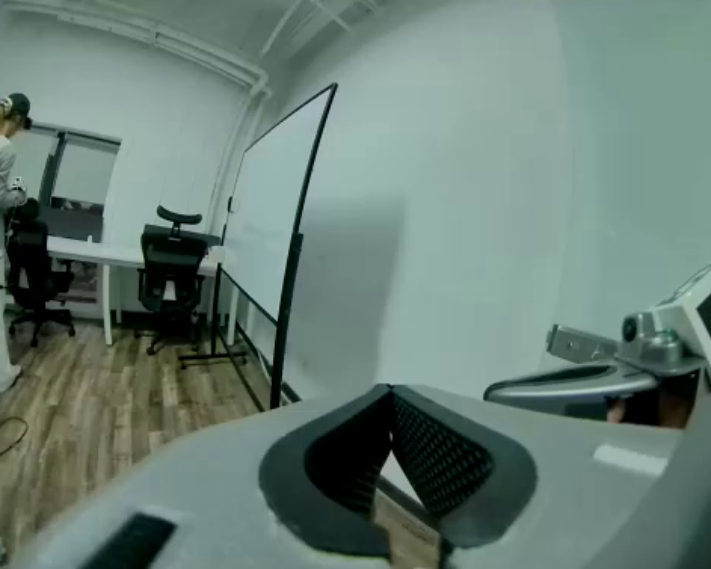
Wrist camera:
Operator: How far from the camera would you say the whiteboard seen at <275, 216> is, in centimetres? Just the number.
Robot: 87.8
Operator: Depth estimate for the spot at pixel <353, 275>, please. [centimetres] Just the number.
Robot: 116.0
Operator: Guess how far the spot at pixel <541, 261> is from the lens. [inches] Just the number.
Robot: 21.6
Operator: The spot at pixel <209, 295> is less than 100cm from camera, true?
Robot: Nope
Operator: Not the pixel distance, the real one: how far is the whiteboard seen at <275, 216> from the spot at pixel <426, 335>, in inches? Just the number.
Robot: 29.6
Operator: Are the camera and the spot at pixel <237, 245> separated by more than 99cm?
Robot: Yep
